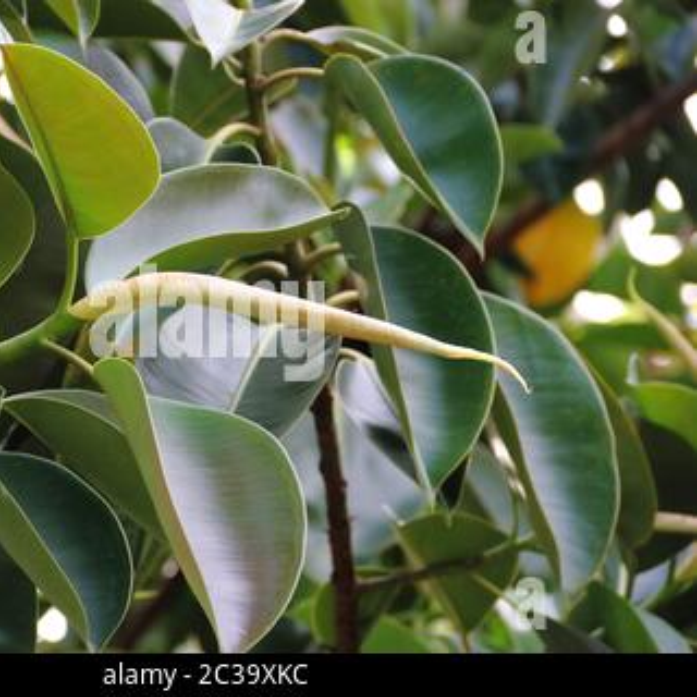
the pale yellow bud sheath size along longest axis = 0.171 m
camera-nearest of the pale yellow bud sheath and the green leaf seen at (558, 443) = the pale yellow bud sheath
